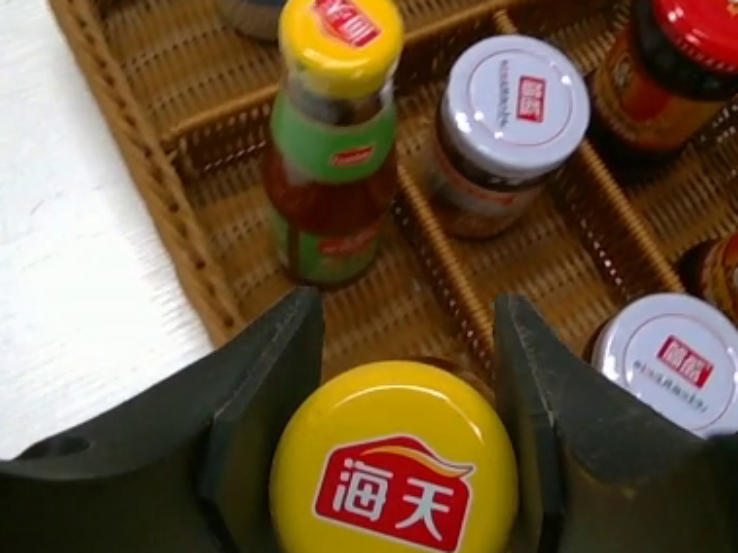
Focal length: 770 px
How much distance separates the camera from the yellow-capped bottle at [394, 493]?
9.7 centimetres or so.

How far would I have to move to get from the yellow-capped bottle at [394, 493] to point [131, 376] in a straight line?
Looks like 29.4 centimetres.

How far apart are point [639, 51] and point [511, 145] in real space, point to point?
Close to 7.2 centimetres.

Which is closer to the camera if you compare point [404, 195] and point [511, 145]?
That's point [511, 145].

